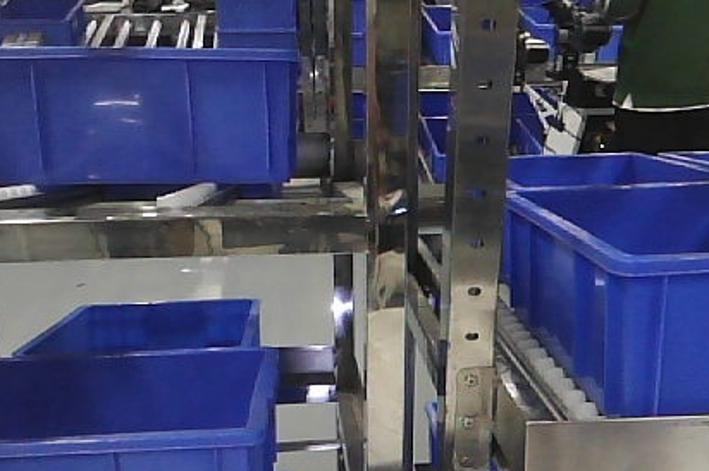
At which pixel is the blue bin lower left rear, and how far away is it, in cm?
(174, 325), 158.4 cm
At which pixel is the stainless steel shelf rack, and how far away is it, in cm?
(448, 449), 90.2 cm
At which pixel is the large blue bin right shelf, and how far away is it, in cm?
(653, 298), 73.8 cm
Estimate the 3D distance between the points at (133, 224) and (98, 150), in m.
0.436
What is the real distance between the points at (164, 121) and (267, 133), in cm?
13.5
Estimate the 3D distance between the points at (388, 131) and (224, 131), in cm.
46.3
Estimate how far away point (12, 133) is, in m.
1.108
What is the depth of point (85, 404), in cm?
116.1
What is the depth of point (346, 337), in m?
1.678
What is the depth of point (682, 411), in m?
0.779
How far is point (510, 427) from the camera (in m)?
0.891
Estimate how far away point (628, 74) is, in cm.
274.5
